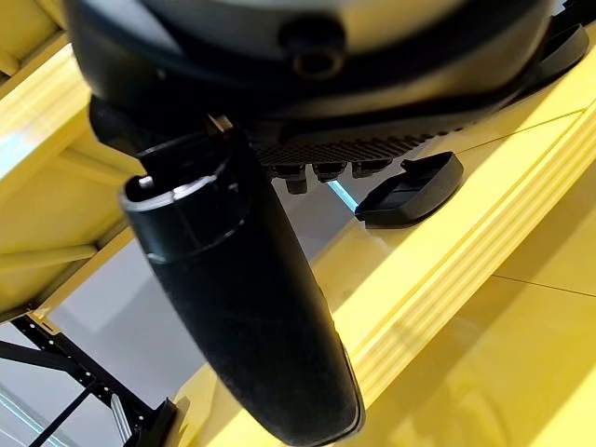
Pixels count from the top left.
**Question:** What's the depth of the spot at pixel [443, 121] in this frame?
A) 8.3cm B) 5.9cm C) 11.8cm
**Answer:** B) 5.9cm

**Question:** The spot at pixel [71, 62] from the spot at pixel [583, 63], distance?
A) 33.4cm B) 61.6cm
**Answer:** B) 61.6cm

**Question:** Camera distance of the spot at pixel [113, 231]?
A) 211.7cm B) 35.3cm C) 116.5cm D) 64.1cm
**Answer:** D) 64.1cm

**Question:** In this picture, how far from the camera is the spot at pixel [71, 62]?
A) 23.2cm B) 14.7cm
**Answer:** A) 23.2cm

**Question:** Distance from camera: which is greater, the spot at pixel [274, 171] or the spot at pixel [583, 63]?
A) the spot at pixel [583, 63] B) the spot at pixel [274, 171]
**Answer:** A) the spot at pixel [583, 63]

